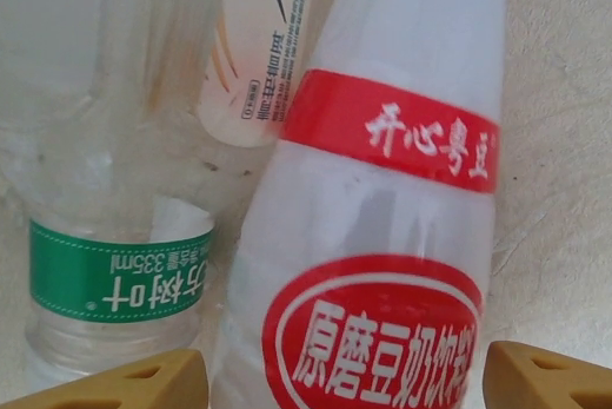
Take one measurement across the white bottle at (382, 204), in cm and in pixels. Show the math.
Real size ≈ 4.6 cm
Opposite edges: (263, 180), (492, 228)
Apparent size = √((492 - 263)² + (228 - 180)²) = 234 px
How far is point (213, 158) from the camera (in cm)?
9.3
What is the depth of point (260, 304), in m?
0.084
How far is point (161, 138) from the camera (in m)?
0.086
